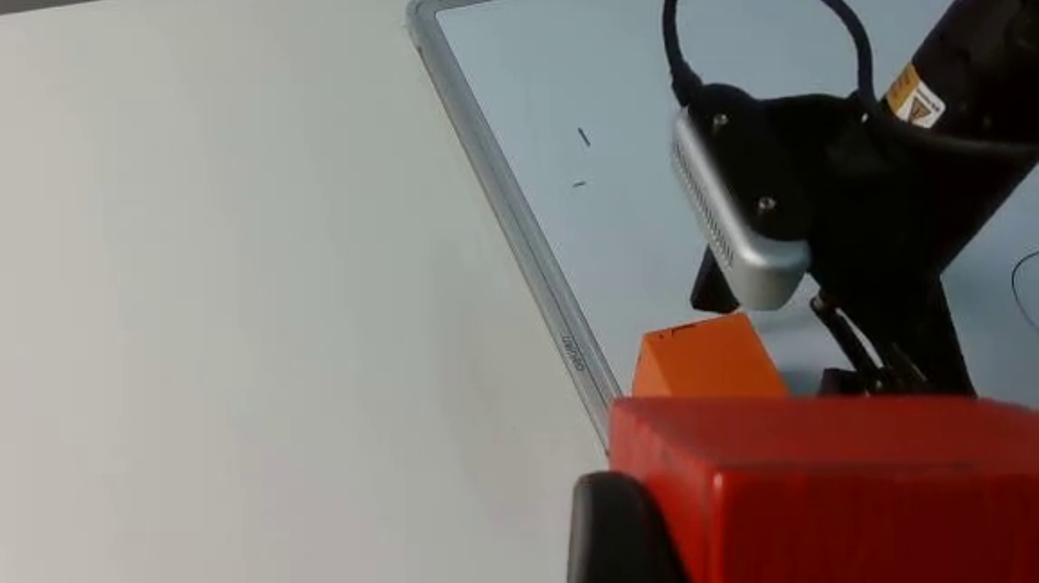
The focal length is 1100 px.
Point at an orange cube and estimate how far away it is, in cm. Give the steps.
Location: (708, 362)
Edges: (638, 357), (769, 357)
Apparent size = 769 - 638 = 131 px
True size: about 5.7 cm
Depth = focal length * true size / apparent size = 1100 * 5.7 / 131 = 47.9 cm
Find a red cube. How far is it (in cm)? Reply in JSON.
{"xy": [822, 502], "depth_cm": 9.9}
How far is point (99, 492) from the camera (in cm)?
50.0
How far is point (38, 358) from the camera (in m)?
0.547
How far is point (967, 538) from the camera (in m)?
0.099
